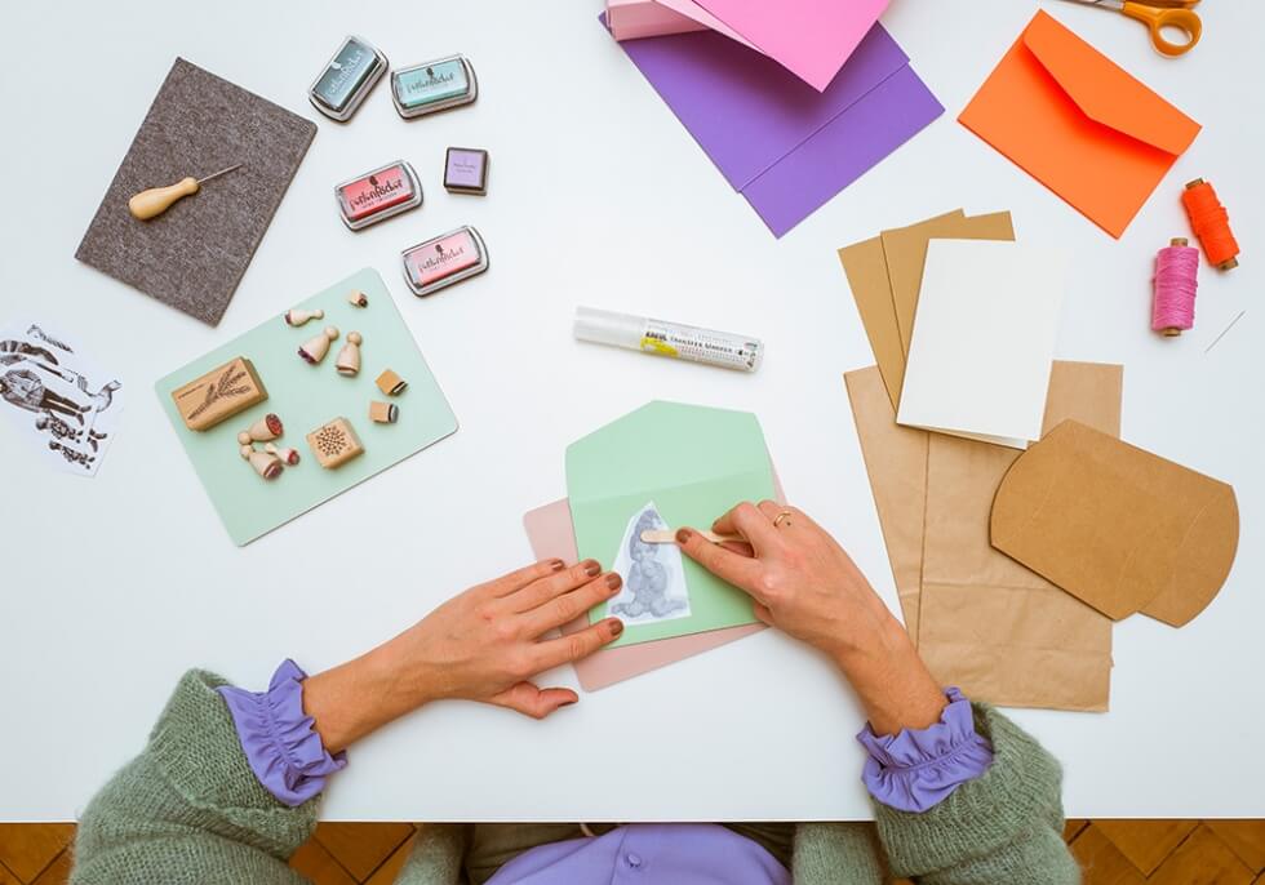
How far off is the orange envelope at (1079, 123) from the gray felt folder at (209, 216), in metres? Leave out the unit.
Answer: 0.693
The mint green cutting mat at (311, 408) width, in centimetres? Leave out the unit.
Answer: 14.4
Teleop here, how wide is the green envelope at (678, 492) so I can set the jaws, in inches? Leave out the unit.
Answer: 6.0
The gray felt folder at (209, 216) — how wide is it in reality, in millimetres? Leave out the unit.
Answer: 123
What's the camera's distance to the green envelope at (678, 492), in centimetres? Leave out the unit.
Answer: 83.9
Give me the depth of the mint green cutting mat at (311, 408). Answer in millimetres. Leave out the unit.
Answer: 855
